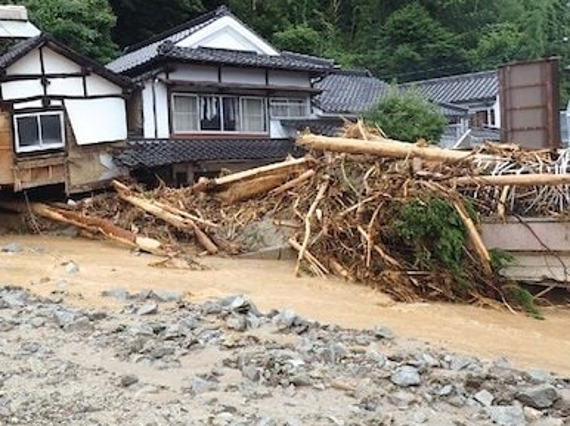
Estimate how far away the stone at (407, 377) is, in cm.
539.8
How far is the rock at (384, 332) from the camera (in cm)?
736.5
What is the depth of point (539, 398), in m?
5.00
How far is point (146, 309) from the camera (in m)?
7.90
